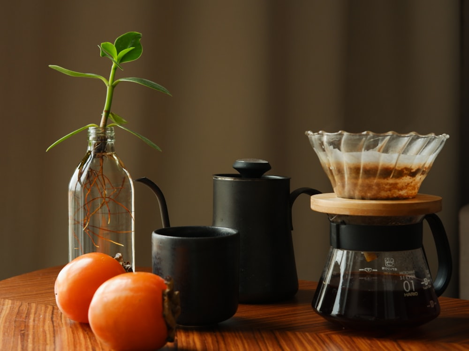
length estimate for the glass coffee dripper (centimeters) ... 16
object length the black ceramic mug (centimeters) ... 9
